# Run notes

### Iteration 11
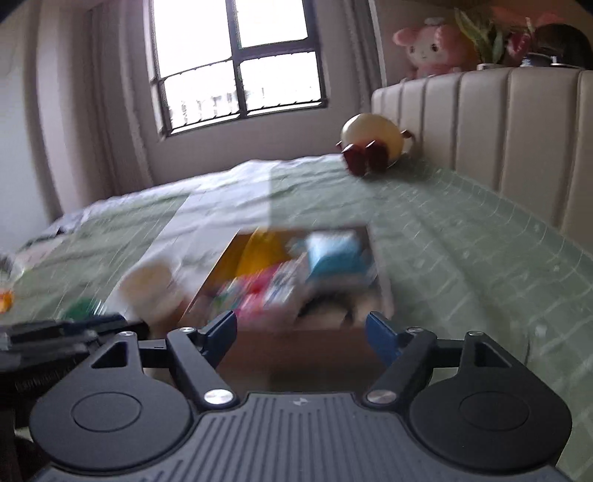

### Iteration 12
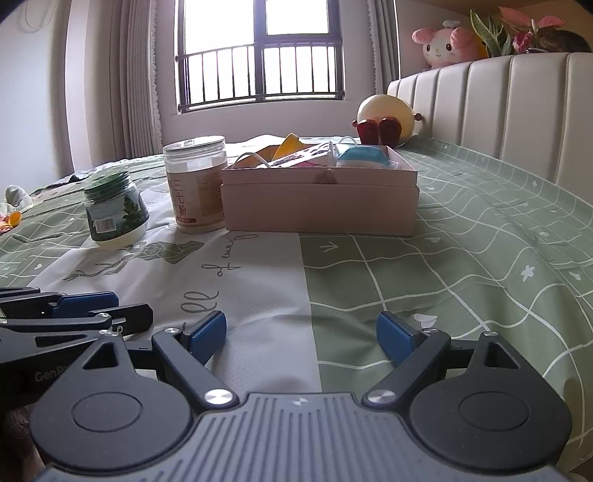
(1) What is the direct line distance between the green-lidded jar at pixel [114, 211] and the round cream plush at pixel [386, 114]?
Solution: 89.6 cm
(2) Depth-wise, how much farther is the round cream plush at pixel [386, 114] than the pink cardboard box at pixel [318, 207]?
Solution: 59.4 cm
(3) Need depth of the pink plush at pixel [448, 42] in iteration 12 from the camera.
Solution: 88.9 cm
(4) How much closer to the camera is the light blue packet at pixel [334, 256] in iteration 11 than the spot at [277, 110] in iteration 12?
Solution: 173.6 cm
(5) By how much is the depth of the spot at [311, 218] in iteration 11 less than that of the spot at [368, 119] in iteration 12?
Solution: 31.3 cm
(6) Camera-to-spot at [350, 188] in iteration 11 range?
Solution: 73.1 cm
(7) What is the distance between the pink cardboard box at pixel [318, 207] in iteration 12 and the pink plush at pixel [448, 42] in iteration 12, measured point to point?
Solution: 133.0 cm
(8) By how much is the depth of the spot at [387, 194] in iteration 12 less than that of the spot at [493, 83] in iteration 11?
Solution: 16.0 cm
